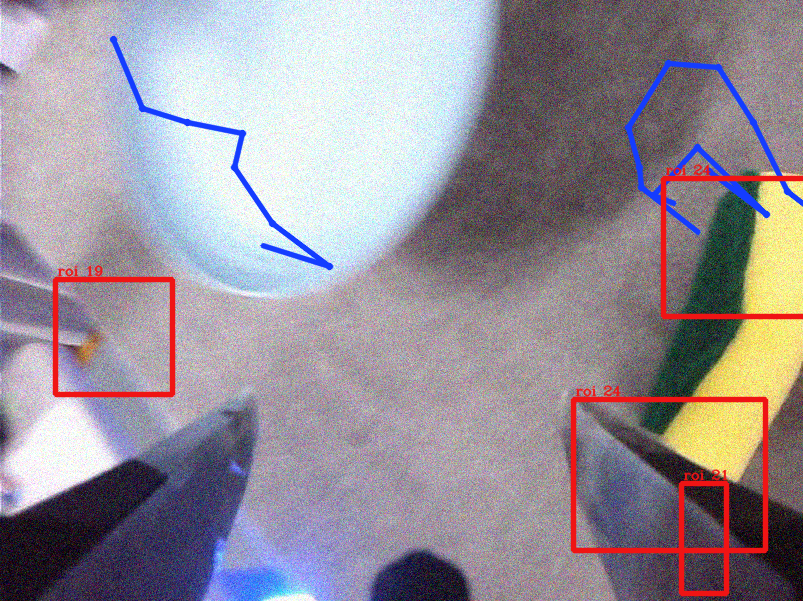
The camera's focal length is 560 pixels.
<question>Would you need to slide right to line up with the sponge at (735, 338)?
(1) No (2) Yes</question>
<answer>(2)</answer>
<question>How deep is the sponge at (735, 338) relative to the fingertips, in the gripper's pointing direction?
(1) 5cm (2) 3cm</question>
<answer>(1)</answer>
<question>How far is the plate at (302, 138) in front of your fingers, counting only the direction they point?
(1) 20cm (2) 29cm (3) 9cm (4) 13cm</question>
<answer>(4)</answer>
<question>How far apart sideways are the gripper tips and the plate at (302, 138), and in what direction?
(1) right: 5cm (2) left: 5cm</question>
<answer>(2)</answer>
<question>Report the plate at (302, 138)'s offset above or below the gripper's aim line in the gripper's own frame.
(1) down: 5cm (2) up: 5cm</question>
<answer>(2)</answer>
